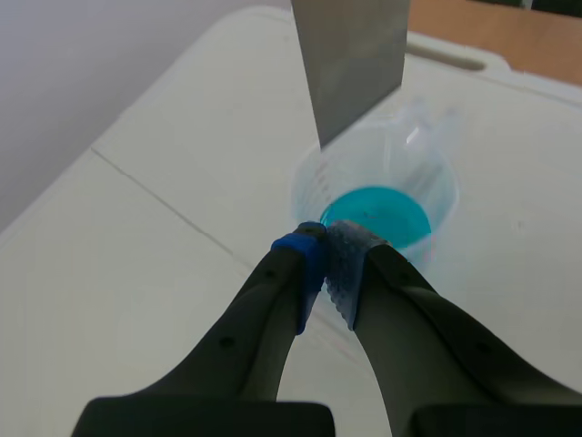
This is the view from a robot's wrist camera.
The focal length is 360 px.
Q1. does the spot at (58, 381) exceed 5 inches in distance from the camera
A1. Yes.

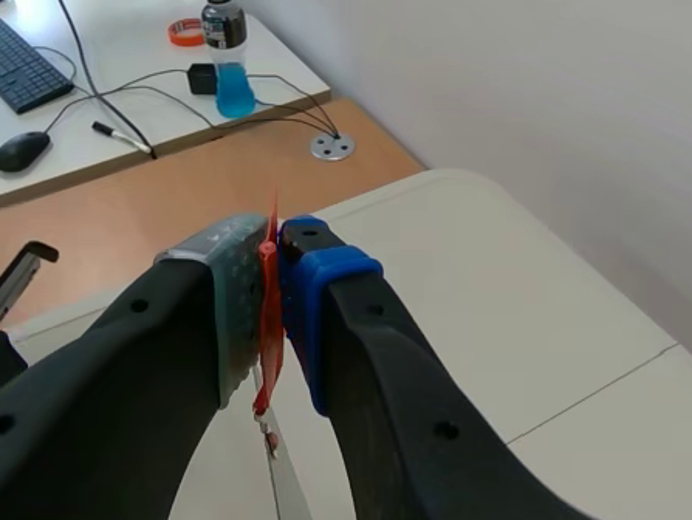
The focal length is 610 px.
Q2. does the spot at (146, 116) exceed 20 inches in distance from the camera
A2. Yes.

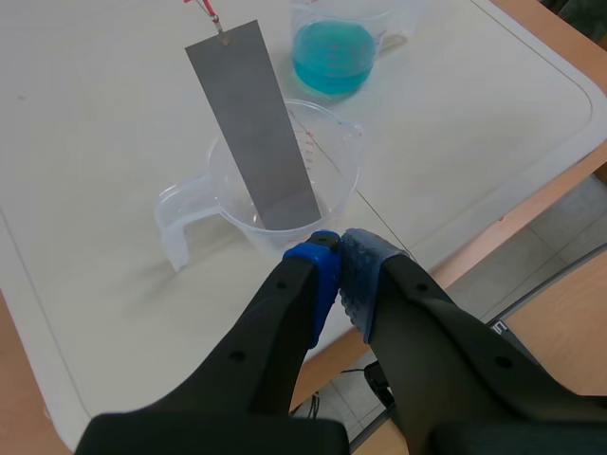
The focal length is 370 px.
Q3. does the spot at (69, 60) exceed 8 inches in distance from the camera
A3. Yes.

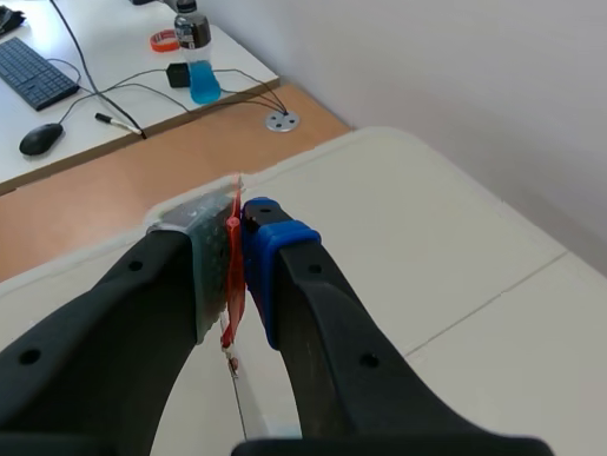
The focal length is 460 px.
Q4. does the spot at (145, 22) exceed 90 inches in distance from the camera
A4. No.

